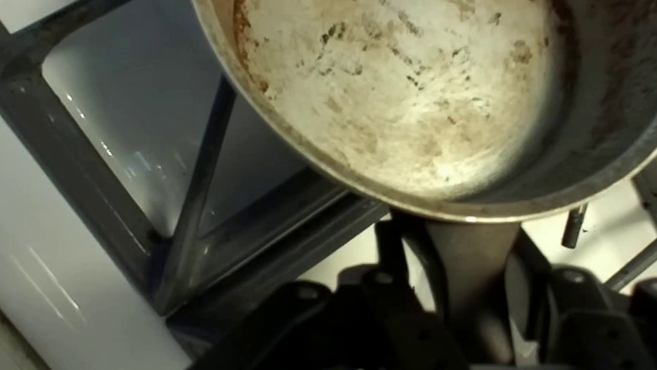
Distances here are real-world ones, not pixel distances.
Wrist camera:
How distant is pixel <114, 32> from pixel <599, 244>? Somewhere around 27.3 centimeters.
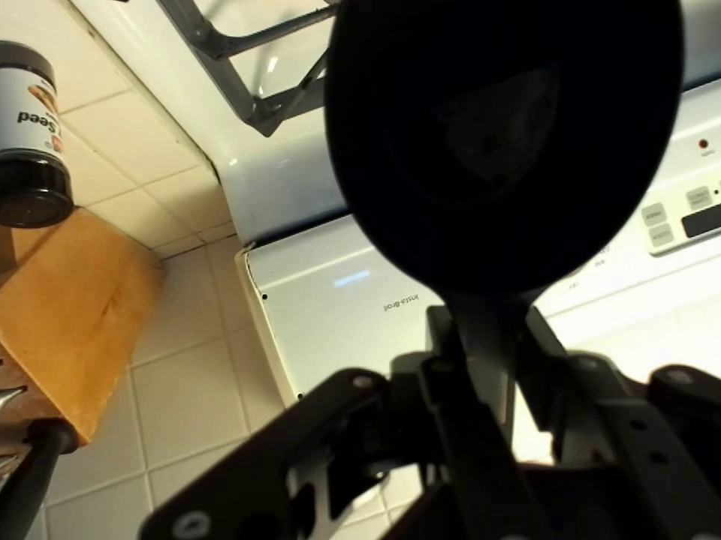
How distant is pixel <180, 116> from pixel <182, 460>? Somewhere around 32.9 centimeters.
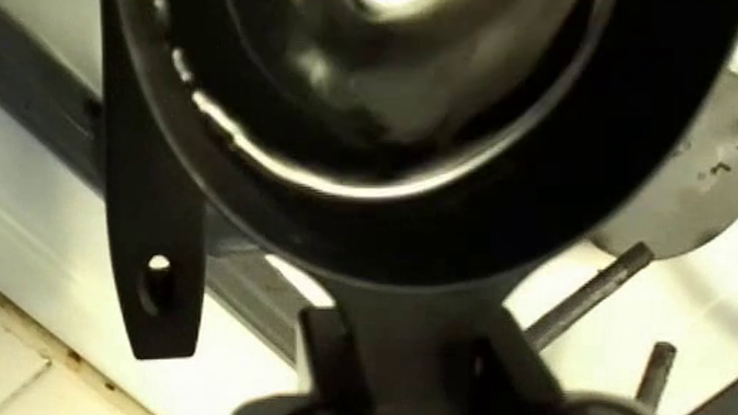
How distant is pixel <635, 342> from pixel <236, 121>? Somewhere around 26.2 centimeters.
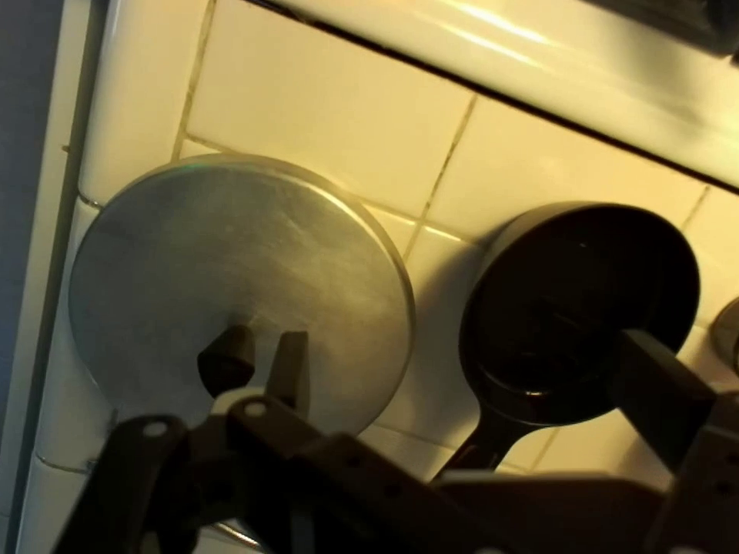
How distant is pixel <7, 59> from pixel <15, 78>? Somewhere around 3.6 centimeters.
